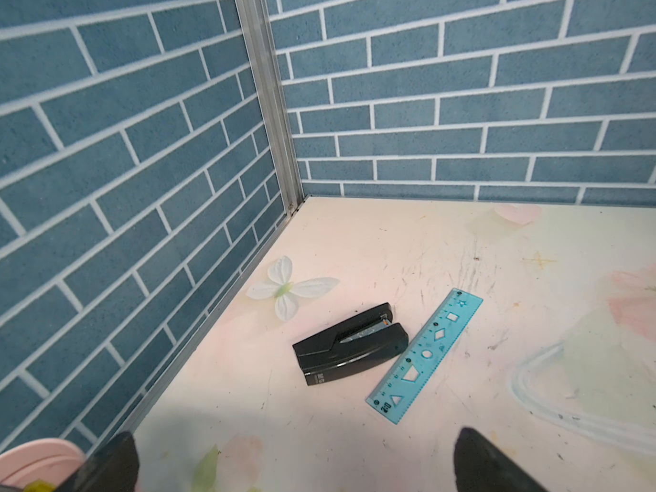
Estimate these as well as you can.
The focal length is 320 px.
**At which pixel can you see the blue ruler, and how far away, in meters?**
x=424, y=357, 0.303 m

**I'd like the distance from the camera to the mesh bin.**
I can't tell, because I don't see any mesh bin.

**What's the range from the camera to the spot at pixel x=624, y=35?**
Estimated at 0.366 m.

**Give a pixel on the black stapler, and its distance along the optical axis in meters.**
x=349, y=347, 0.290 m

**Less than 0.69 m from the camera: is that where the spot at pixel x=82, y=239 is?**
yep

